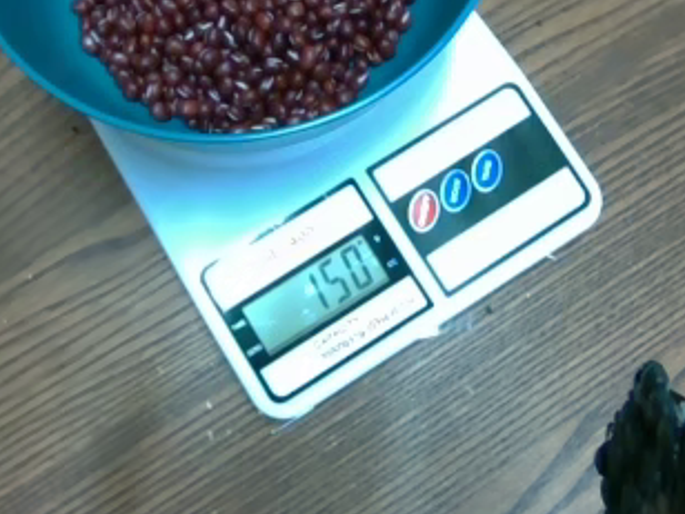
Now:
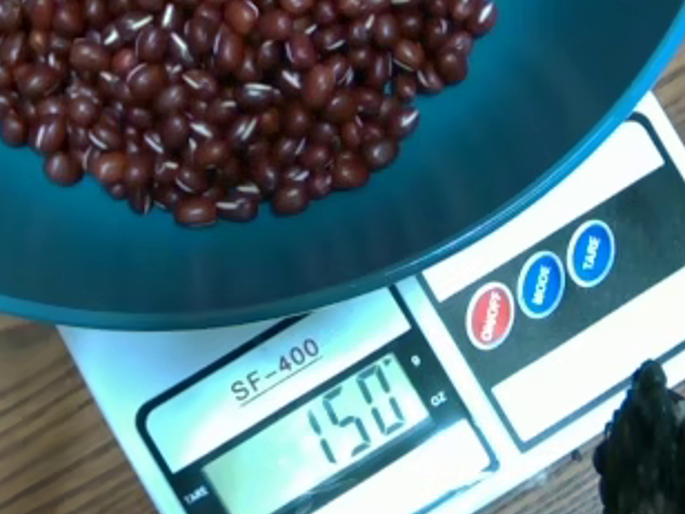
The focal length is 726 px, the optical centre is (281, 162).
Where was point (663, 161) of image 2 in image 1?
[530, 112]
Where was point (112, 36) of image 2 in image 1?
[189, 35]
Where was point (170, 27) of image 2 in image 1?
[223, 28]
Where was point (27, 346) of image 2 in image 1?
[125, 248]
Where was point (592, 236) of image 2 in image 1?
[487, 160]
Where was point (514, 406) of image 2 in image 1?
[441, 267]
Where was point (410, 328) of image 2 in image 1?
[372, 218]
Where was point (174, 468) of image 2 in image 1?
[224, 308]
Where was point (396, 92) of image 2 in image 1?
[356, 65]
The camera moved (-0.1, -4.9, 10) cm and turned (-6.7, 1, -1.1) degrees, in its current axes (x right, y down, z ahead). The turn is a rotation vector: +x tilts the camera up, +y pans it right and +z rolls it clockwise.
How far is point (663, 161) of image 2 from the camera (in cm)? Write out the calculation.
Same point in image 1: (530, 112)
Lens distortion: small
Without the rotation = (530, 112) rotated by (6.7, -1, 1.1) degrees = (521, 31)
Shift in x = 521 - 663 = -142 px
Pixels from centre = 521 - 281 = 240 px
Depth = (focal length * move right - pixels from centre * move ahead) / shift = (726 * (-0.1) - 240 * 10) / (-142) = (-72.6 - 2400) / (-142) = -2472.6 / (-142) = 17.4 cm
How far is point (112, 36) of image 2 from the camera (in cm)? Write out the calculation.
Same point in image 1: (189, 35)
Lens distortion: small
Without the rotation = (189, 35) rotated by (6.7, -1, 1.1) degrees = (177, -57)
Shift in y = -57 - 36 = -93 px
Pixels from centre = -57 - 162 = -219 px
Depth = (focal length * move down - pixels from centre * move ahead) / shift = (726 * (-4.9) - (-219) * 10) / (-93) = (-3557.4 - (-2190)) / (-93) = -1367.4 / (-93) = 14.7 cm
